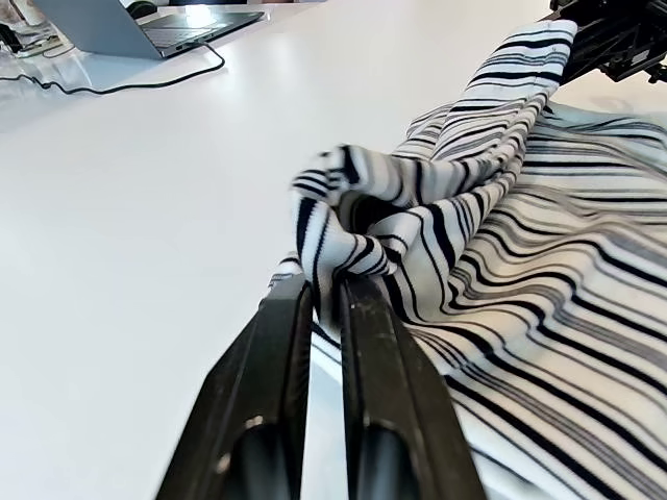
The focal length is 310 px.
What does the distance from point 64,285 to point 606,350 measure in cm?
27.7

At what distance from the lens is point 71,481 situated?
0.119 metres

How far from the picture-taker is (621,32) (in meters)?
0.186

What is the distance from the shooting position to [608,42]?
0.189 m

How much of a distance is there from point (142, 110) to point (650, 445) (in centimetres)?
49.5

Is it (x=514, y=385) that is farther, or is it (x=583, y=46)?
(x=583, y=46)

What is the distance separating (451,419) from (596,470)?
8.1 cm

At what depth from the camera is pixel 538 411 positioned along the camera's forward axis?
106 millimetres

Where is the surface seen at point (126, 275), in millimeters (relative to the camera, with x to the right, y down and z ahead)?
(-126, 5, 191)

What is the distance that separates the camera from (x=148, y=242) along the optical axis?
0.209m

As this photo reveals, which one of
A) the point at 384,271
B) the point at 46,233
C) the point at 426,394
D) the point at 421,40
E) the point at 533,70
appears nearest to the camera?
the point at 426,394

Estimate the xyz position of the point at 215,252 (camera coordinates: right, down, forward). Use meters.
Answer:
(-0.074, -0.009, 0.194)

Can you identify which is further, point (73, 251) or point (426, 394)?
point (73, 251)

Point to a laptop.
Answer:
(146, 26)

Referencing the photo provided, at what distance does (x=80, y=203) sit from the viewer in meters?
0.253

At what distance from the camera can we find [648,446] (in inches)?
3.87

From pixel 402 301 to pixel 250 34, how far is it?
631mm

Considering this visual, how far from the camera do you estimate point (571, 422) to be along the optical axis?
0.342 feet
